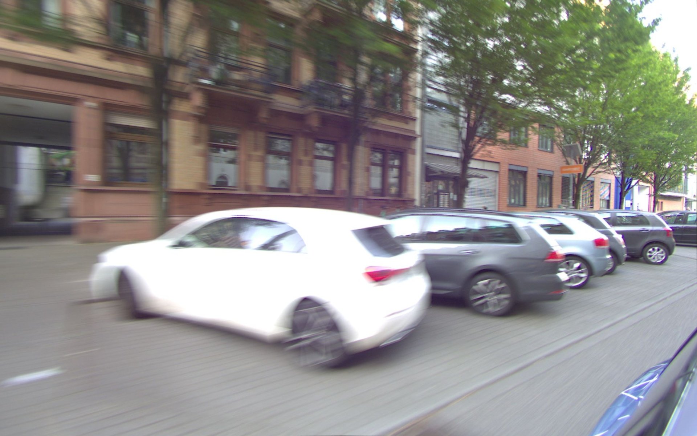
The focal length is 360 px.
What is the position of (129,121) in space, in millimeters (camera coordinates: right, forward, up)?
(-6299, 10611, 2627)

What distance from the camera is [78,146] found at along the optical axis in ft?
32.0

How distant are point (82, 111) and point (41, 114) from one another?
2856mm

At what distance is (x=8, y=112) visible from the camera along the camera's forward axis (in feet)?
36.4

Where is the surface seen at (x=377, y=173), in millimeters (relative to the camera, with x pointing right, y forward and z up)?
(1803, 19246, 2094)

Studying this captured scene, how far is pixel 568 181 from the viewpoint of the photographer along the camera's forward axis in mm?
26872

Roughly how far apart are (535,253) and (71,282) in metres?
7.24

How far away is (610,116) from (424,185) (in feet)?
31.5

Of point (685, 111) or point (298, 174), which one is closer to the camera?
point (298, 174)

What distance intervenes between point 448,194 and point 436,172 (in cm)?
211

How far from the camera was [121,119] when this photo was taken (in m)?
10.5

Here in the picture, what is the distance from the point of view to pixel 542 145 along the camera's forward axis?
26793 millimetres

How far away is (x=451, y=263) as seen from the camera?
5.23 metres

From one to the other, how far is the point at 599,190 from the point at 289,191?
2868 cm

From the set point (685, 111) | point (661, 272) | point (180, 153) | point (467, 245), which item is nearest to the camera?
point (467, 245)

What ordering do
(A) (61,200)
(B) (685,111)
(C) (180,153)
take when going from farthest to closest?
(B) (685,111) → (A) (61,200) → (C) (180,153)

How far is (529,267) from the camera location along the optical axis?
16.3 feet

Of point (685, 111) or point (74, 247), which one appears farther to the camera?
point (685, 111)

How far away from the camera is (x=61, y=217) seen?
39.5 feet

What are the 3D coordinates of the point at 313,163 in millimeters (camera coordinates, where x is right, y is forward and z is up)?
(-1421, 16767, 2250)

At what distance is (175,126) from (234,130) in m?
1.88

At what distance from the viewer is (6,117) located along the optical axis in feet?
38.5
